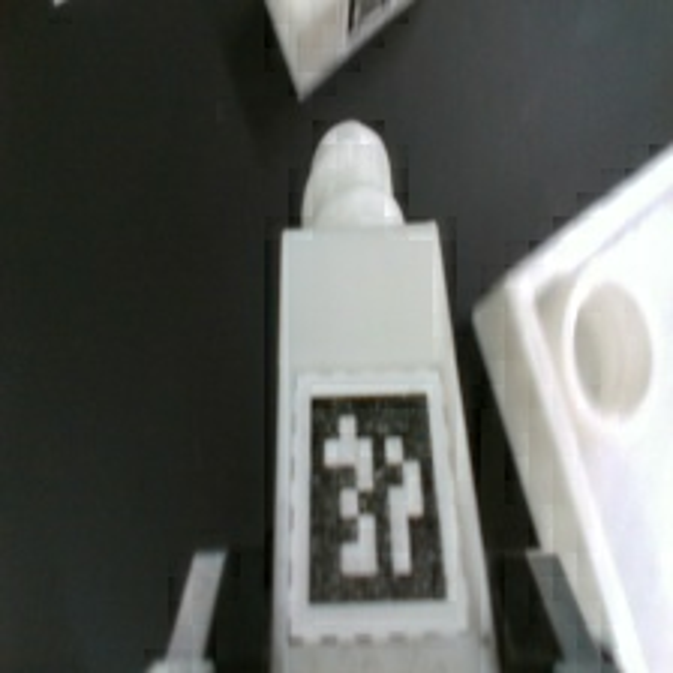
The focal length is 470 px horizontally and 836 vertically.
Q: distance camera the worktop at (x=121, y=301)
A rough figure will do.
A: 17 cm
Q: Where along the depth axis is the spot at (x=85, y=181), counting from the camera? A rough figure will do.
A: 17 cm
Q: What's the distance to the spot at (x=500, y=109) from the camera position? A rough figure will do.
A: 18 cm
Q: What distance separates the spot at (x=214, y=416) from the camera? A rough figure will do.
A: 17 cm
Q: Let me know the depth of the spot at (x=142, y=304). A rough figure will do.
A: 17 cm
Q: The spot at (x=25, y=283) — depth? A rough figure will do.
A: 17 cm
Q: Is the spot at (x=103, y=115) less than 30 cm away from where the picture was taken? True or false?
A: True
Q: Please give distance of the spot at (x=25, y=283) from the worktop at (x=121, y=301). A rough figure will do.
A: 3 cm
